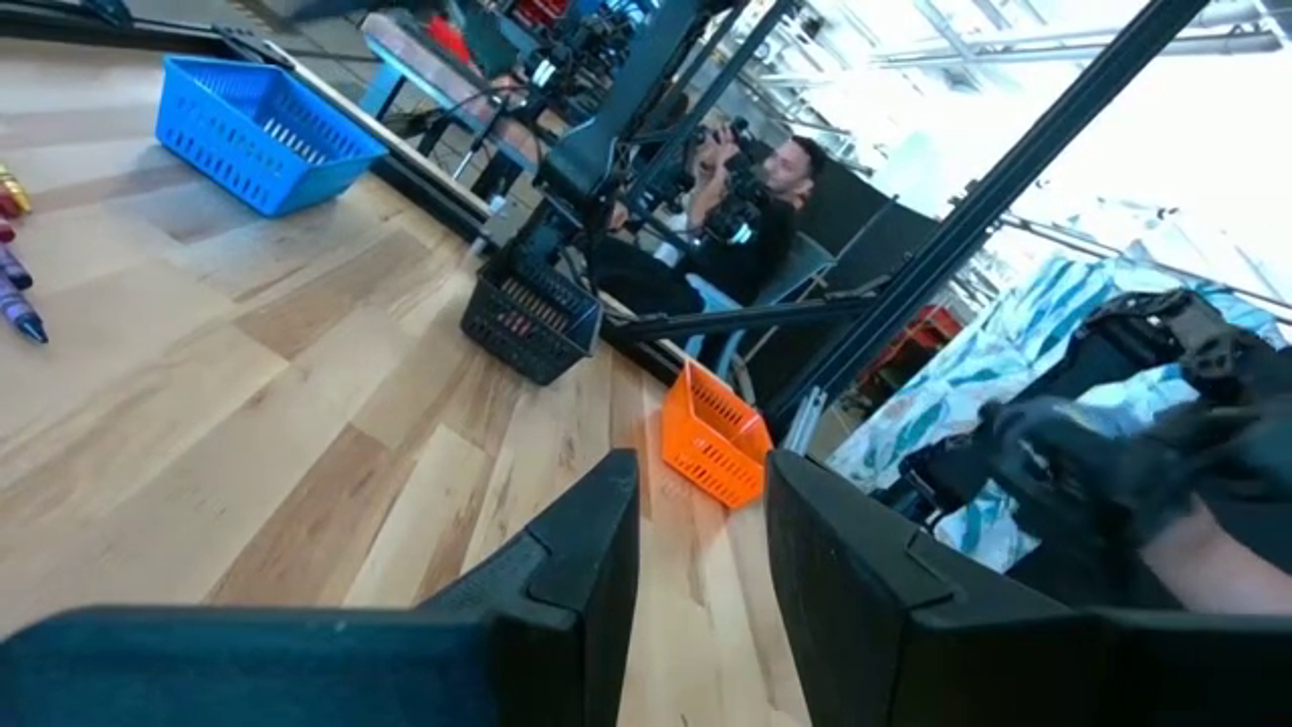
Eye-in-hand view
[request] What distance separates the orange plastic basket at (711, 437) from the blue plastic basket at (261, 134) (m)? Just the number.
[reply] 0.417
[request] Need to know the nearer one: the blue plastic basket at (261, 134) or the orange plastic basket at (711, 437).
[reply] blue plastic basket
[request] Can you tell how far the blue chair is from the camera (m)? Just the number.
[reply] 2.154
